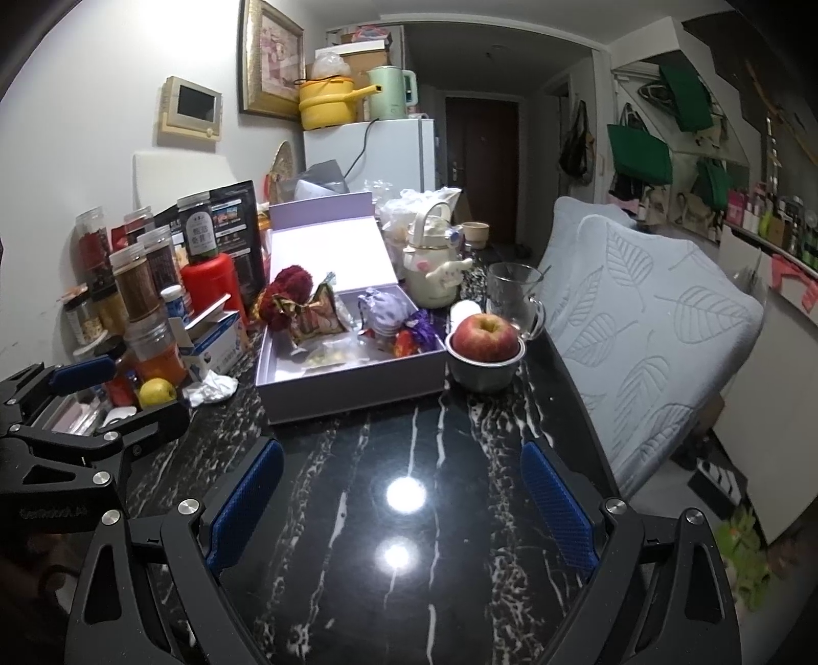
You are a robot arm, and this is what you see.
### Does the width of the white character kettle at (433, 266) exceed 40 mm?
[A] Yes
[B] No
[A] Yes

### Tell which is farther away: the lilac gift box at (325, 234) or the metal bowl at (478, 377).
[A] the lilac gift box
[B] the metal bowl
[A] the lilac gift box

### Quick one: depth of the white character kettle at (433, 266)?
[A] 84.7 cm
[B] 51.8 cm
[B] 51.8 cm

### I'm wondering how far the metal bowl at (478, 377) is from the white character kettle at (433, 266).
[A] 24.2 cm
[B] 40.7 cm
[A] 24.2 cm

